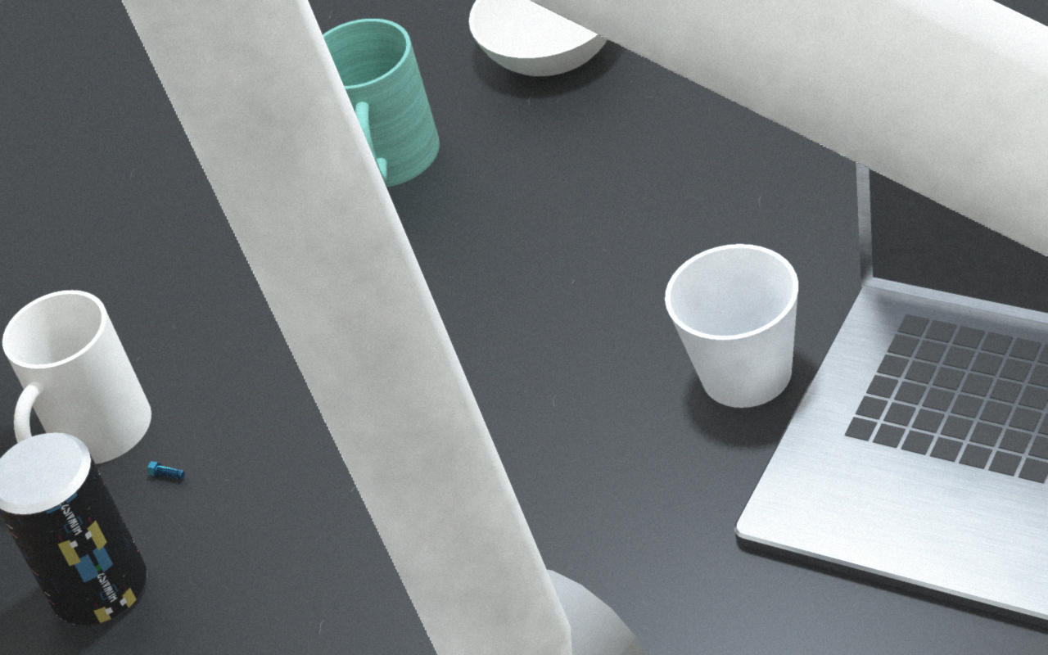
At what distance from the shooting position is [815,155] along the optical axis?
1652 millimetres

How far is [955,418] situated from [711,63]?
704mm

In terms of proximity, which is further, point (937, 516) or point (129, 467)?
point (129, 467)

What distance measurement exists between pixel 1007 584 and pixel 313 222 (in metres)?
0.563

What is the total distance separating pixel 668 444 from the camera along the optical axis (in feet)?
4.871

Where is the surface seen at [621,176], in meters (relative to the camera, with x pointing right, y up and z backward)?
(0.072, 0.112, -1.677)

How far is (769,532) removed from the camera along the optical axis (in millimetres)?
1403

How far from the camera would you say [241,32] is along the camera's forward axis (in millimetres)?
908

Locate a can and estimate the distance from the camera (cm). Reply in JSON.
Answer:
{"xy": [70, 529], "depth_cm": 140.5}

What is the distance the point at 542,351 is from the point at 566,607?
388mm

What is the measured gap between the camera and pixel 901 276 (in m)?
1.513

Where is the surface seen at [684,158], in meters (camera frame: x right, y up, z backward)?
(0.119, 0.125, -1.677)

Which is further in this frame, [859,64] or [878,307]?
[878,307]

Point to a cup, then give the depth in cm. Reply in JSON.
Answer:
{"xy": [734, 307], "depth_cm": 151.5}

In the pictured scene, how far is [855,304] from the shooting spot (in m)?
1.524

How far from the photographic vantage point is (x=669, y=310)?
145.9 centimetres

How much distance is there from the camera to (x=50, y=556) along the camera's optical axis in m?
1.417

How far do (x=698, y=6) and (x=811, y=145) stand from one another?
90.4 cm

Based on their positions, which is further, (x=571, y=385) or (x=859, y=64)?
(x=571, y=385)
